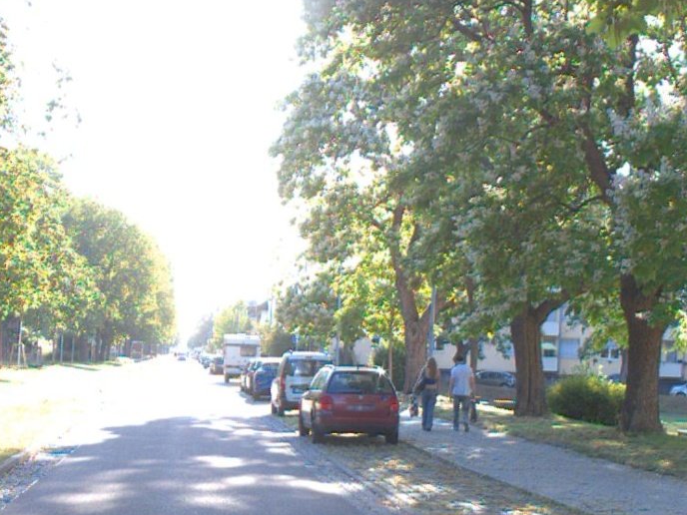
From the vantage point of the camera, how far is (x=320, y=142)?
55407 mm

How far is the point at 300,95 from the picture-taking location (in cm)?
5734

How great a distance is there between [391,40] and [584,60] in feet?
14.7

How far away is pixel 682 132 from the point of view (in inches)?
947

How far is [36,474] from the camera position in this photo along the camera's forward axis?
2054 cm

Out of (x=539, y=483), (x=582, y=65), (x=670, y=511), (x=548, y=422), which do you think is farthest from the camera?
(x=548, y=422)

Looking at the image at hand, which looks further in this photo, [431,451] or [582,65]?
[431,451]

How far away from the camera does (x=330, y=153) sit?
56.5 meters

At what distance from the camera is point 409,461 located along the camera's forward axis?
89.6 ft

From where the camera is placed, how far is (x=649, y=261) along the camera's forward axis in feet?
81.6

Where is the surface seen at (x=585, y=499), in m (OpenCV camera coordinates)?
(2.89, 2.76, 19.47)

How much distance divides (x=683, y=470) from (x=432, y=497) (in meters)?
5.82

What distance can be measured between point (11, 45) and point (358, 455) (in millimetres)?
9563

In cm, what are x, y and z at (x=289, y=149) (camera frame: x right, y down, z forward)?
(-194, -367, 5745)

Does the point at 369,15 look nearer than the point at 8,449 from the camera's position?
No

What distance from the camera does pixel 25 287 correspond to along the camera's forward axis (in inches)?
2448

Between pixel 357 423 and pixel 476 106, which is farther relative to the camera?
pixel 357 423

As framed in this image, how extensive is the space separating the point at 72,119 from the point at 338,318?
4662 cm

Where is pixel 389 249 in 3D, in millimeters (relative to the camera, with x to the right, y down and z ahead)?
(1705, -294, 60770)

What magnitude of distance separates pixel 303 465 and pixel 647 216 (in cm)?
641

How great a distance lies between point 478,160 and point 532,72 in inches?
288

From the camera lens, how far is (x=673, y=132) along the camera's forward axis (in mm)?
24463

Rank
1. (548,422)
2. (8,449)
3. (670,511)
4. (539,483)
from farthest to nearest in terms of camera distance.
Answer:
(548,422)
(8,449)
(539,483)
(670,511)
